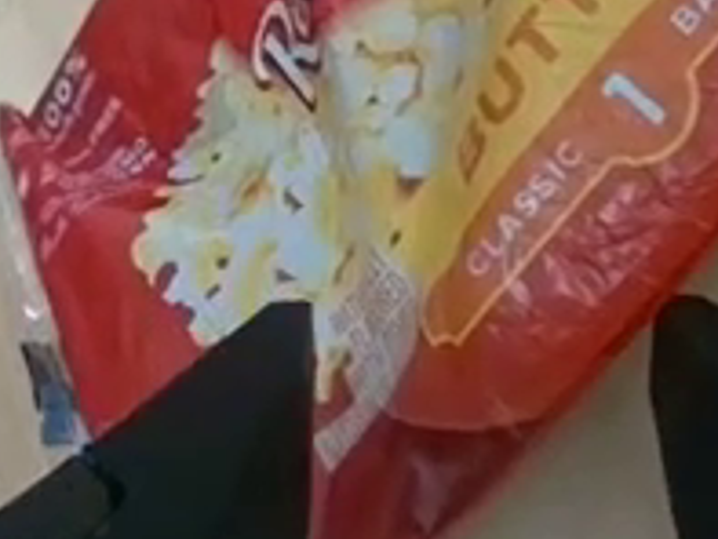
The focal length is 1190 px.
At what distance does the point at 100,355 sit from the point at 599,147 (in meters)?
0.07

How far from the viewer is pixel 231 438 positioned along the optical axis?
7.8cm

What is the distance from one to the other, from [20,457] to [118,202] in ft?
0.16

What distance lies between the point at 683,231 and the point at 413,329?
0.087ft

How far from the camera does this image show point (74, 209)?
6.14 inches

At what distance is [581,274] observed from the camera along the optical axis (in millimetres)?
102

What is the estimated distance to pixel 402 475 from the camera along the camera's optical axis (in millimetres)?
113

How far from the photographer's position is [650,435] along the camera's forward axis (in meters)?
0.11

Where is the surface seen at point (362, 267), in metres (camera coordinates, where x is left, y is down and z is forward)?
(0.000, 0.000, 0.117)

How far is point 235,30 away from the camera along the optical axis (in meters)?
0.14

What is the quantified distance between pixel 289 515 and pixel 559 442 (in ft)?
0.11

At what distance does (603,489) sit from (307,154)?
0.05 m

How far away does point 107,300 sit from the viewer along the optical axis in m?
0.15

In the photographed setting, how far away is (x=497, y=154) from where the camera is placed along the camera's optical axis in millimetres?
105

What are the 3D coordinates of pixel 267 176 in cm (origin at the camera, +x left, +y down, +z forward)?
(1.0, -1.1, 13.4)

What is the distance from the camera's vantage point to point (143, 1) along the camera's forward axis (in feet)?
0.49

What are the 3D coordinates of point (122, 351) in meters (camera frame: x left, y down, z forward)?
(0.028, 0.009, 0.144)
